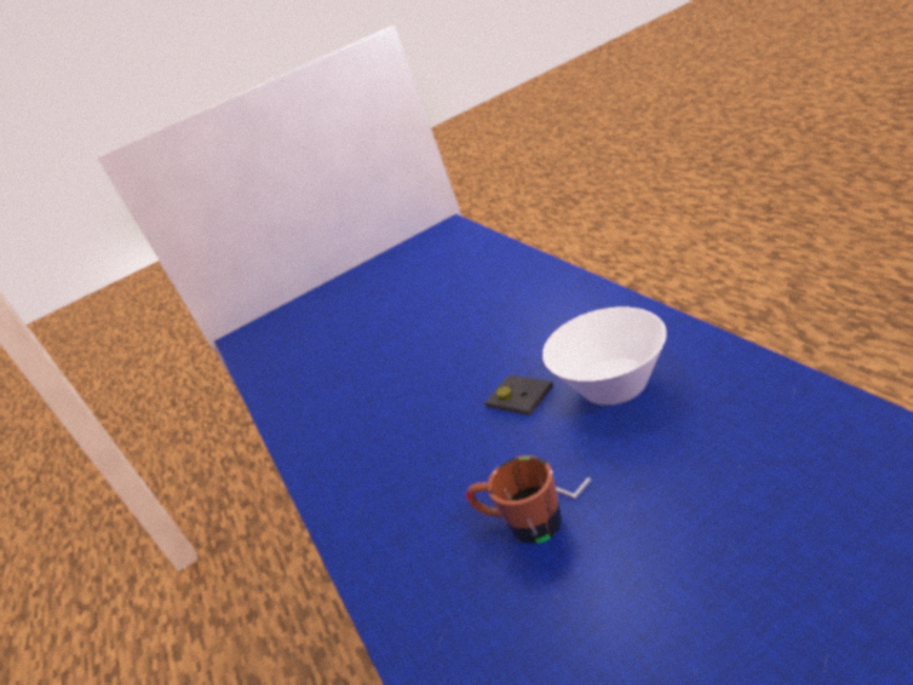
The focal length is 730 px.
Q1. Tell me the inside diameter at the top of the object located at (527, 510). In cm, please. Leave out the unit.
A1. 6

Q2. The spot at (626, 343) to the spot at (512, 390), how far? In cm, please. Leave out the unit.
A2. 17

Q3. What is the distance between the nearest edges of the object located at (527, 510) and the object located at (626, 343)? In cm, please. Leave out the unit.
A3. 13

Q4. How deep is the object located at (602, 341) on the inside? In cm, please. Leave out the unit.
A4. 6

